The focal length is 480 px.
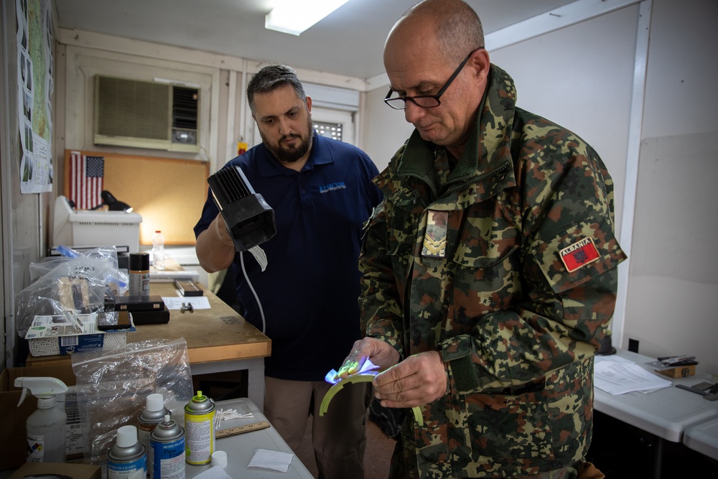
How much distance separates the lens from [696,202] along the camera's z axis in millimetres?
2219

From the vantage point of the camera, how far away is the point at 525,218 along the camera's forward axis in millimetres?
963

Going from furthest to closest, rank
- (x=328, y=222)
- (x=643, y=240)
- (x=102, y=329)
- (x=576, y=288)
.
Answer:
(x=643, y=240) → (x=328, y=222) → (x=102, y=329) → (x=576, y=288)

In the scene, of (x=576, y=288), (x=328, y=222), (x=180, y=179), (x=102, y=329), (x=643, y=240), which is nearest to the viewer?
(x=576, y=288)

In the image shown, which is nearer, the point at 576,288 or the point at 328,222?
the point at 576,288

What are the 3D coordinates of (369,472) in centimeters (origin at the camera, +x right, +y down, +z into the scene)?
(6, 128, 263)

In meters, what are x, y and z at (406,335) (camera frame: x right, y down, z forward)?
(0.12, 0.24, 1.18)

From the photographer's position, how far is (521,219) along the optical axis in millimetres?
968

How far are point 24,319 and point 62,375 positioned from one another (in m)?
0.37

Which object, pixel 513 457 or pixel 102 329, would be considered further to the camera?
pixel 102 329

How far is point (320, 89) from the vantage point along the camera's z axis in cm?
461

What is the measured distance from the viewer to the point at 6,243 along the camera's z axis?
131 cm

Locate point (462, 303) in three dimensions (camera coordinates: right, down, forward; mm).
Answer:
(226, 139, 1039)

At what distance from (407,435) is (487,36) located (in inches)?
119

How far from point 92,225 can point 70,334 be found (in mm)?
1923

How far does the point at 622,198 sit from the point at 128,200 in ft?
11.9

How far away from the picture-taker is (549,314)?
0.91m

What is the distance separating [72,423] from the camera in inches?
43.5

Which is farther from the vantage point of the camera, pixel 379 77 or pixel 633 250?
pixel 379 77

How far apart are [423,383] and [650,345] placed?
6.68ft

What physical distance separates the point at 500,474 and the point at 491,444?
0.26ft

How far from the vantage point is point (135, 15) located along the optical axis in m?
3.27

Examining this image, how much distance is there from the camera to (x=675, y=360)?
211 centimetres
